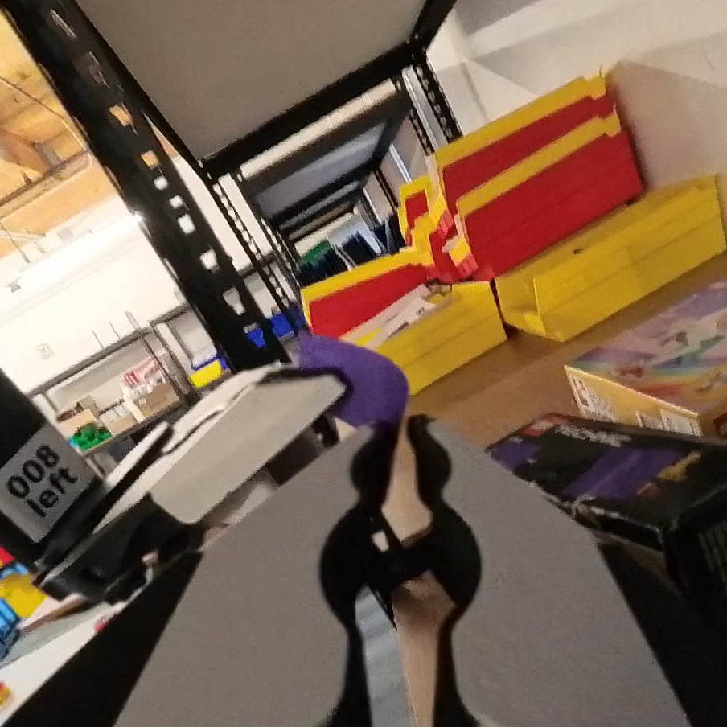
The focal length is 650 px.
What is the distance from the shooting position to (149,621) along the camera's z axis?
0.264 feet

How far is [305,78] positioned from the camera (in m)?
1.522

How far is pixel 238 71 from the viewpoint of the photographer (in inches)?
48.70

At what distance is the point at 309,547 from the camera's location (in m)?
0.093

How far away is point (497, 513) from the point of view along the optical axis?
98mm

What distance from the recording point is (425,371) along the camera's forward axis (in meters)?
1.099

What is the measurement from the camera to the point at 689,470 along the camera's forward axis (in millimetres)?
174
